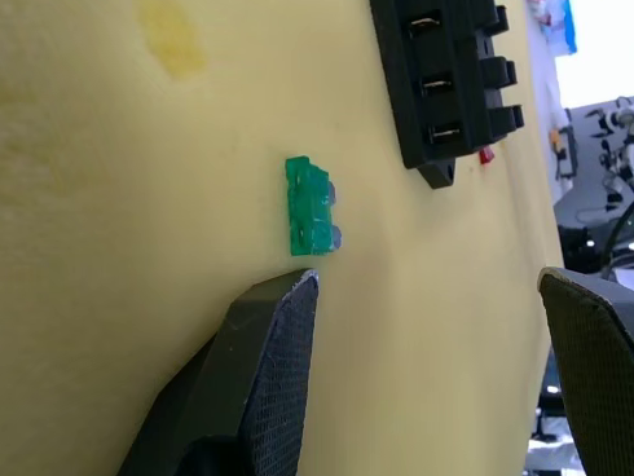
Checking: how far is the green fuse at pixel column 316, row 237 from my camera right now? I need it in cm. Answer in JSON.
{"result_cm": 10.0}
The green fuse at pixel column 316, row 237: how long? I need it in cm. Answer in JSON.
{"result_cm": 1.8}
